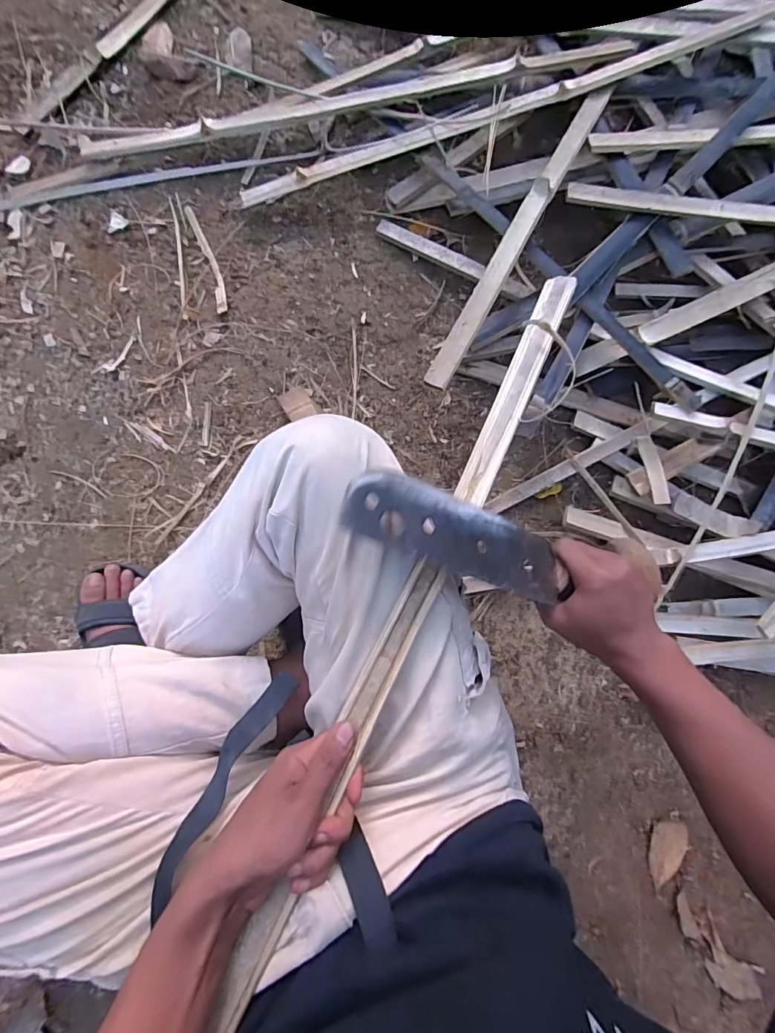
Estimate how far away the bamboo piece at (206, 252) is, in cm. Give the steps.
Opposite edges: (189, 205), (225, 314)
Real span ≈ 18.4 cm
Span in pixels = √((225 − 189)² + (314 − 205)²) = 115 px
Focal length ≈ 450 px
Distance = focal length × real span ÷ span in pixels = 450 × 18.4 ÷ 115 = 72.0 cm
